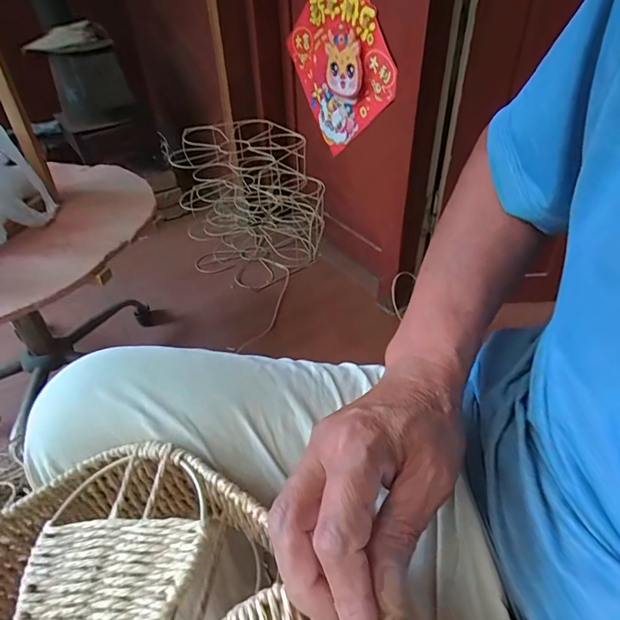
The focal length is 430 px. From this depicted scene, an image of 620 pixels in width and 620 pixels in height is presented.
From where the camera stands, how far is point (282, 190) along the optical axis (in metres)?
1.22

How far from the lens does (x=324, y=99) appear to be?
114.0 centimetres

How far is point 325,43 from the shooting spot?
105.3 cm

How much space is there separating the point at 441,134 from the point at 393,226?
0.26 metres

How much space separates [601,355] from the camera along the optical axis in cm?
23.1

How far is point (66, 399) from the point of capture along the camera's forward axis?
0.32 metres

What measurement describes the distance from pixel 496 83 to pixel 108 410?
2.825 ft

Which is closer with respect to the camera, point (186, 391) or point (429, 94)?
point (186, 391)

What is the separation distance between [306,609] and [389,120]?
37.90 inches

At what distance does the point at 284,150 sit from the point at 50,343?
0.71 meters

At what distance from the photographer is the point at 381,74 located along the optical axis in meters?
0.94

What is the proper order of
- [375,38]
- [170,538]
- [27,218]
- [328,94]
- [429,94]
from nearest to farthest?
1. [170,538]
2. [27,218]
3. [429,94]
4. [375,38]
5. [328,94]

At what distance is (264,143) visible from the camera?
119.3cm

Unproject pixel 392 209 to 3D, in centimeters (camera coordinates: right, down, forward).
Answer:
(20.4, -24.8, 107.1)

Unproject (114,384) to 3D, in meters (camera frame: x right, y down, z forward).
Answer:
(-0.140, 0.054, 0.311)

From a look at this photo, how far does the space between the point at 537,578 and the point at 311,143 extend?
43.91 inches

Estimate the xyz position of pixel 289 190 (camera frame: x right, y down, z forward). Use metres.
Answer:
(-0.057, -0.335, 1.219)

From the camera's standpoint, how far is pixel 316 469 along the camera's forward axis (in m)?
0.23

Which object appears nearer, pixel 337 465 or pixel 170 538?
pixel 337 465

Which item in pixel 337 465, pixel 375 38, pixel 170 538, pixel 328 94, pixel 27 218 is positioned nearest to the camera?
pixel 337 465

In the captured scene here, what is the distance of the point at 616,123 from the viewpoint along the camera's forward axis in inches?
9.02

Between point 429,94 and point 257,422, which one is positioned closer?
point 257,422

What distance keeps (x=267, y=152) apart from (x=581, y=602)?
1157 mm
